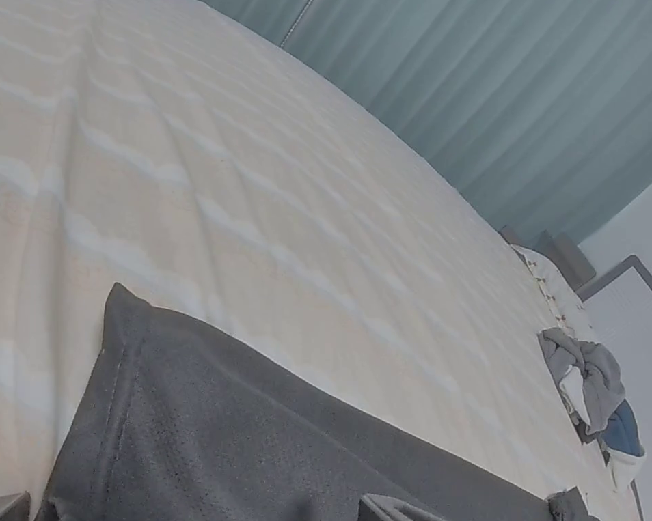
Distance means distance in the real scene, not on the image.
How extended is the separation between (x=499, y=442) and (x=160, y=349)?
0.30 meters

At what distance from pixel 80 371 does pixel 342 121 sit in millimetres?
708

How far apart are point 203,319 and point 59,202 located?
3.27 inches

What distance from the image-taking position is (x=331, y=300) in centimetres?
22.6

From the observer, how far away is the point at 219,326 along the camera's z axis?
0.477ft

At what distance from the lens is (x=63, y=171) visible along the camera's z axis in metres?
0.14

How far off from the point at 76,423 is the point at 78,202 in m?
0.10

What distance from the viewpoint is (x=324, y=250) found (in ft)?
0.87

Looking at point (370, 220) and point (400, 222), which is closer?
point (370, 220)

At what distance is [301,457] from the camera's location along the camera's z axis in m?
0.12

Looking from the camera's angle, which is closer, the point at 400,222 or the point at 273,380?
the point at 273,380

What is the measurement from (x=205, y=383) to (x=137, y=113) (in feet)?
0.68

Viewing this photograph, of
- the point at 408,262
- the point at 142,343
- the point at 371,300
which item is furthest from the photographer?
the point at 408,262

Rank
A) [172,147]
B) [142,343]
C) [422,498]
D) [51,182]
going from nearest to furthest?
[142,343], [51,182], [422,498], [172,147]

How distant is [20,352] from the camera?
0.07 meters

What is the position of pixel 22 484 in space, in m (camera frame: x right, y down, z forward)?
(-0.072, 0.055, 0.053)

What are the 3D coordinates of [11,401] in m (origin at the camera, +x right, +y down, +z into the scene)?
(-0.083, 0.037, 0.064)

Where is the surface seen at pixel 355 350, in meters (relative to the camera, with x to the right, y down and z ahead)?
(0.018, 0.052, 0.209)

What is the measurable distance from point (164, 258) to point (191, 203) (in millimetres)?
52

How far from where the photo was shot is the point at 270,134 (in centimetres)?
36.2

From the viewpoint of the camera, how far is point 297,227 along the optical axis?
26.0cm

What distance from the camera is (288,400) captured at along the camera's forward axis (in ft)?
0.46

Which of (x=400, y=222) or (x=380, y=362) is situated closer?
(x=380, y=362)
